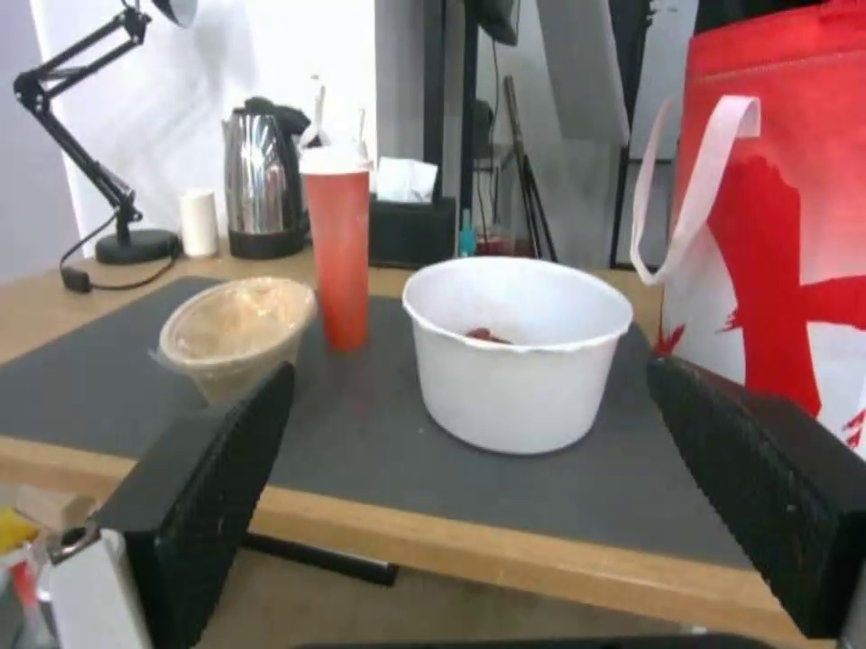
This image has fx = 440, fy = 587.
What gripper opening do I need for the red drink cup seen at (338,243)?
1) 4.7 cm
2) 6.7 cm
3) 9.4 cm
2
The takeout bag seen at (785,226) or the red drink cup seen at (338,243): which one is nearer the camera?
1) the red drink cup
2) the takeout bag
2
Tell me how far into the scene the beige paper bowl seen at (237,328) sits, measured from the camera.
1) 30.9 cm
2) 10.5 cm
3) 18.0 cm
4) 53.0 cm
4
